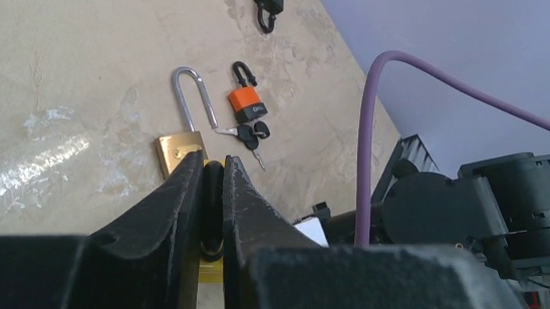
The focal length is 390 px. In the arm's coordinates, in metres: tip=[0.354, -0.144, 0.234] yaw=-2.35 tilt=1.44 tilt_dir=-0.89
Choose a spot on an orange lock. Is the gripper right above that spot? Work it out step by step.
Orange lock: pixel (247, 105)
Spot straight below the gripper: (36, 253)
Gap right in the image ≈ 0.200 m
Gap up in the image ≈ 0.196 m
Image right, in the arm's axes = (cos(yaw), sin(yaw)) = (cos(-2.35), sin(-2.35)) = (-0.703, -0.711)
Image up, in the arm's axes = (-sin(yaw), cos(yaw)) = (0.711, -0.703)
Move = gap right · image right + gap up · image up = 0.200 · (-0.703, -0.711) + 0.196 · (0.711, -0.703) = (-0.001, -0.280) m
New position = tip + move = (0.354, -0.144) + (-0.001, -0.280) = (0.353, -0.424) m
Length of the move = √((-0.001)² + (-0.280)²) = 0.280 m
Lined up (within 0.02 m)? 0.280 ≥ 0.02, so no
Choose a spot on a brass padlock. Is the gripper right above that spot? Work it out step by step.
Brass padlock: pixel (174, 145)
Spot straight below the gripper: (36, 253)
Gap right in the image ≈ 0.103 m
Gap up in the image ≈ 0.115 m
Image right, in the arm's axes = (cos(yaw), sin(yaw)) = (cos(-2.35), sin(-2.35)) = (-0.703, -0.711)
Image up, in the arm's axes = (-sin(yaw), cos(yaw)) = (0.711, -0.703)
Move = gap right · image right + gap up · image up = 0.103 · (-0.703, -0.711) + 0.115 · (0.711, -0.703) = (0.009, -0.154) m
New position = tip + move = (0.354, -0.144) + (0.009, -0.154) = (0.363, -0.298) m
Length of the move = √(0.009² + (-0.154)²) = 0.154 m
Lined up (within 0.02 m)? 0.154 ≥ 0.02, so no
